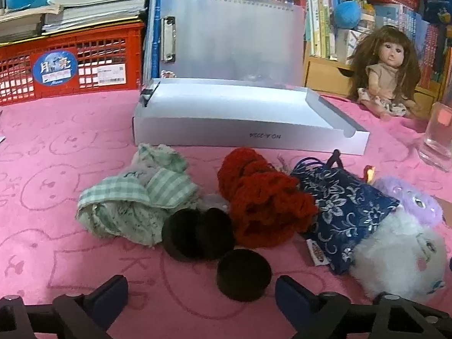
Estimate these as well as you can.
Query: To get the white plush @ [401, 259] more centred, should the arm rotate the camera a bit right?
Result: yes
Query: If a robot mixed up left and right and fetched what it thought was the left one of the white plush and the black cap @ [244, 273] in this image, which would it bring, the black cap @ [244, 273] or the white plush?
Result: the white plush
